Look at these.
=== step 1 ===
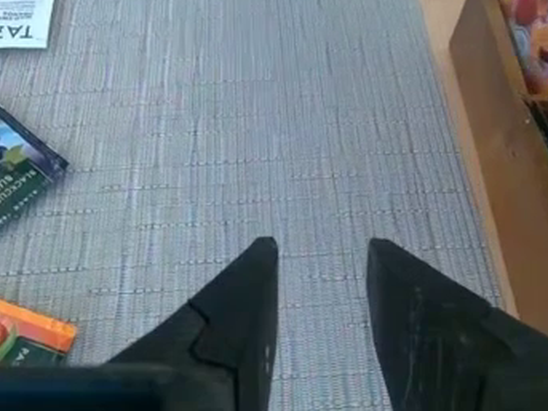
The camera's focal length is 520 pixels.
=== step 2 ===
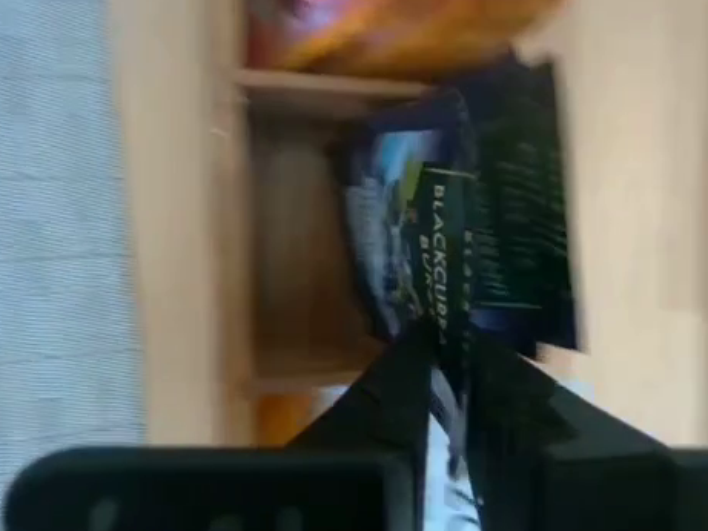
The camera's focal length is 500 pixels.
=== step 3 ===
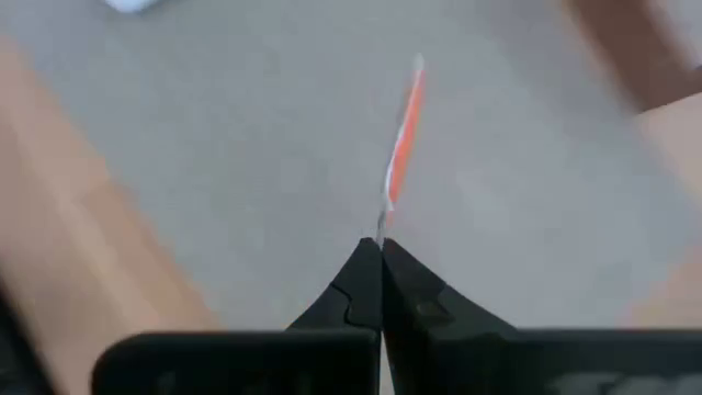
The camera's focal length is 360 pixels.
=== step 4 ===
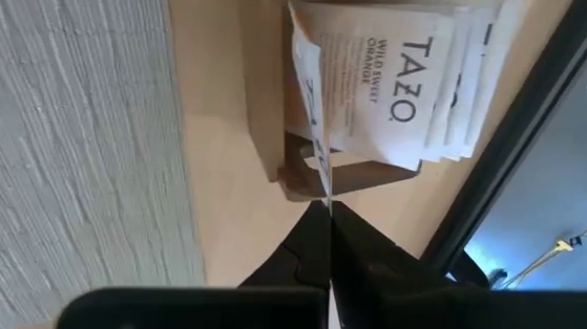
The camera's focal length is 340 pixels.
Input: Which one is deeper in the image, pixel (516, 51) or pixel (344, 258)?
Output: Pixel (516, 51).
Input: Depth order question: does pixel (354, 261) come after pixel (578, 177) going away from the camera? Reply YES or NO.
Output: NO.
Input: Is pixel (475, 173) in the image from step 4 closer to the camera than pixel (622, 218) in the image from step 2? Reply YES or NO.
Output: NO.
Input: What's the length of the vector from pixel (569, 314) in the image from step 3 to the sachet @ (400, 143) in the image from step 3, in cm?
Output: Around 17.4 centimeters.
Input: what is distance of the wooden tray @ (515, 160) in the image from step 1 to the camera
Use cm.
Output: Around 23.4 centimeters.
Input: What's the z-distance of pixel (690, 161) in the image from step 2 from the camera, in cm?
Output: Around 21.4 centimeters.
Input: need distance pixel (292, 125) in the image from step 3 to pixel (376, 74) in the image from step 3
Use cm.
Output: Around 7.3 centimeters.
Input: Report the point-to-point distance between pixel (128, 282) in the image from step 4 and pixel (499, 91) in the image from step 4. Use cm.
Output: Around 28.5 centimeters.
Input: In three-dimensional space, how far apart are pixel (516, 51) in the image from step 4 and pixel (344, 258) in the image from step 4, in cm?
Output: Around 21.7 centimeters.
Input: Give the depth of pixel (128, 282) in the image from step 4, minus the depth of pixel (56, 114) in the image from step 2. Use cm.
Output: 7.4 centimeters.
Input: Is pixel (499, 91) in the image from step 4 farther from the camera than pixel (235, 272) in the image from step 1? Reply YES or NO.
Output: YES.
